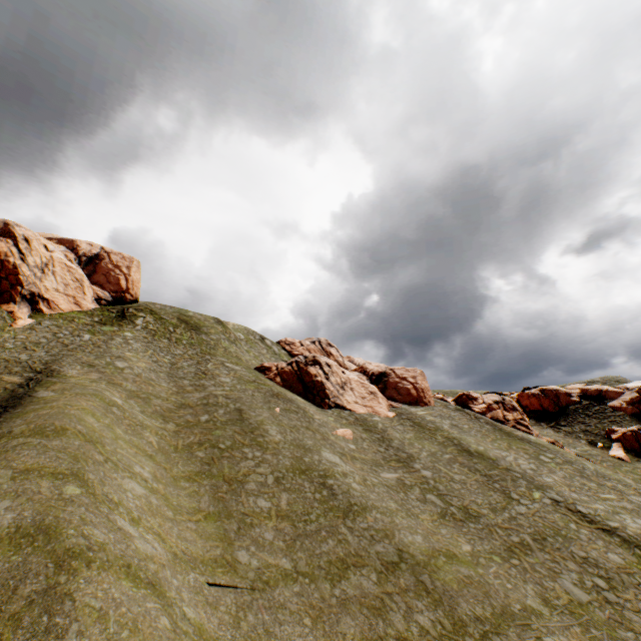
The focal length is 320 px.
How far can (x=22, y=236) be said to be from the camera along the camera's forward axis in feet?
125

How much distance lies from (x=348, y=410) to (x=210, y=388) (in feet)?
52.3

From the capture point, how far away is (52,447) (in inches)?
538

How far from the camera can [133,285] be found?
50.8 meters

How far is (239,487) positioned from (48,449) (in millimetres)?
9827

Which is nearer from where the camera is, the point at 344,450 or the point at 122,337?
the point at 344,450

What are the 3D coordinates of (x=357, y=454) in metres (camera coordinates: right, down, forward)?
(3.17, 11.60, 27.81)

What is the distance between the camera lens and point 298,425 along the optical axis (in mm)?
28922

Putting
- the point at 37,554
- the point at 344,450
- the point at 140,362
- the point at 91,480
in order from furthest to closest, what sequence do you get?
1. the point at 140,362
2. the point at 344,450
3. the point at 91,480
4. the point at 37,554

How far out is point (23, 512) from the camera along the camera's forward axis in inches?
400

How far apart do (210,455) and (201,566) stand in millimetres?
8880

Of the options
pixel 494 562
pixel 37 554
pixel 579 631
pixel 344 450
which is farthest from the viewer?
pixel 344 450

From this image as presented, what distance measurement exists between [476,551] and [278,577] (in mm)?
12322

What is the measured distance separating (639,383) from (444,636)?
193 ft

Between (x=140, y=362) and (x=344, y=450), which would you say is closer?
(x=344, y=450)

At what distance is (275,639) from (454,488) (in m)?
18.3

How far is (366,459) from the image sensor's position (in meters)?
27.6

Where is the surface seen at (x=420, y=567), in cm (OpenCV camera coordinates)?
(513, 1271, 1650)

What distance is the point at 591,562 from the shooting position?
1938cm

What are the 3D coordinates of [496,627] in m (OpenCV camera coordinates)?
(7.82, 13.66, 14.26)

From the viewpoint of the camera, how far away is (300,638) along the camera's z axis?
11.9 meters

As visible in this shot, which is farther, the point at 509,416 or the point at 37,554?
the point at 509,416

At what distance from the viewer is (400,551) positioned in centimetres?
1720
